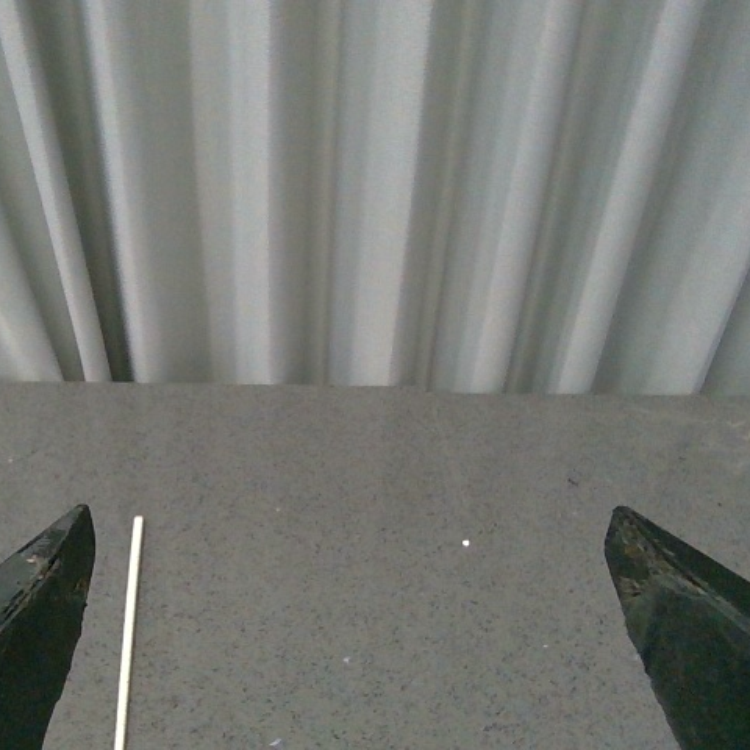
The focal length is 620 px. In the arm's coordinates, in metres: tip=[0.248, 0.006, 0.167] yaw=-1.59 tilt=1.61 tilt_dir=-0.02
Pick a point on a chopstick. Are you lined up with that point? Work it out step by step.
Chopstick: at (127, 627)
Where the gripper would land if it went straight down: below the image
Offset right in the image: about -0.118 m
Offset up in the image: about 0.209 m
Image right, in the arm's axes = (cos(yaw), sin(yaw)) = (cos(-1.59), sin(-1.59)) = (-0.019, -1.000)
Image up, in the arm's axes = (-sin(yaw), cos(yaw)) = (1.000, -0.019)
Move = offset right * image right + offset up * image up = -0.118 * (-0.019, -1.000) + 0.209 * (1.000, -0.019) = (0.211, 0.114) m
Goal = tip + move = (0.248, 0.006) + (0.211, 0.114) = (0.459, 0.120) m
Length of the move = sqrt(0.211^2 + 0.114^2) = 0.240 m
Lined up (within 0.02 m)? 0.240 >= 0.02, so no
